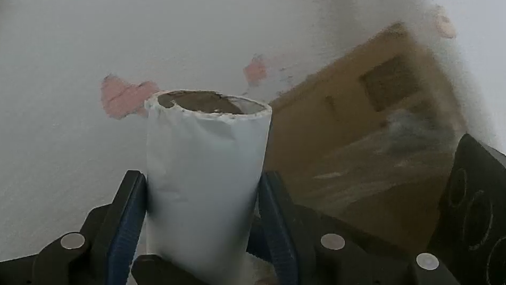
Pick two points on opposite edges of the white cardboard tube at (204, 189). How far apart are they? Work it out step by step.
Actual span ≈ 4.0 cm
Edges: (147, 180), (255, 198)
Span in the image = √((255 - 147)² + (198 - 180)²) = 109 px
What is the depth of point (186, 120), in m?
0.104
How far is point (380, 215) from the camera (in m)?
0.199
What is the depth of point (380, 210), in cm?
19.9
